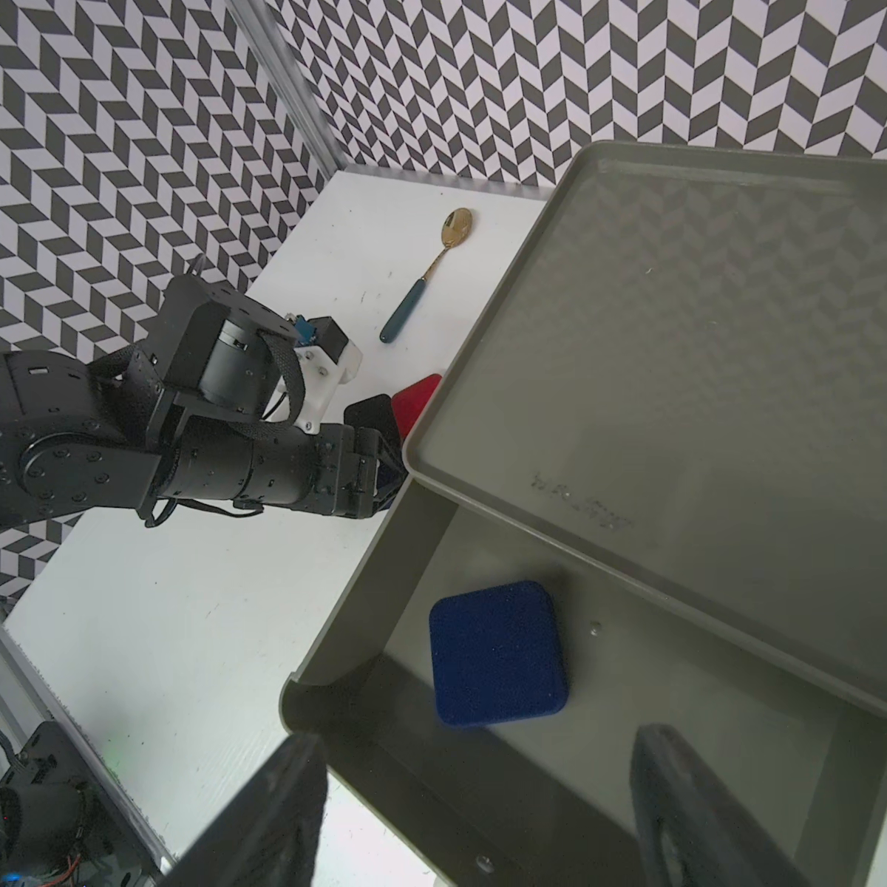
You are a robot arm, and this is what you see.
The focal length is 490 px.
Projected onto the approach axis, the distance from the fingertips to the grey drawer at (658,661) comes to 9.7 cm.
Relative to the jaws, the side-to-side position of the grey drawer at (658,661) is 8.7 cm to the right.
